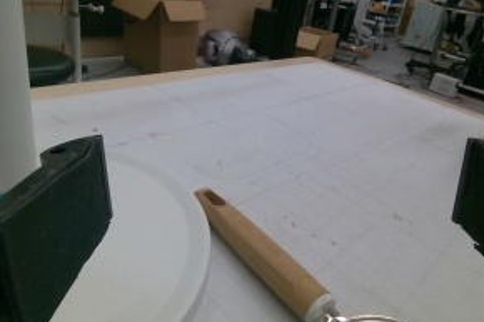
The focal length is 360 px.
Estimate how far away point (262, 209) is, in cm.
27.7
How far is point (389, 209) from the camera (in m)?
0.302
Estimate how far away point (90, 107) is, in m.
0.392
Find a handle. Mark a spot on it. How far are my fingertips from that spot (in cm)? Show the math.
Where the fingertips would meet: at (276, 155), depth ~ 11.4 cm
Handle: at (301, 291), depth ~ 19.1 cm
Forward = object depth - fingertip depth = 19.1 - 11.4 = 7.7 cm
Right of the fingertips ~ 2.0 cm
Down from the fingertips ~ 7.7 cm
Total distance = sqrt(forward**2 + right**2 + down**2) = sqrt(7.7**2 + 2.0**2 + 7.7**2) = 11.1 cm
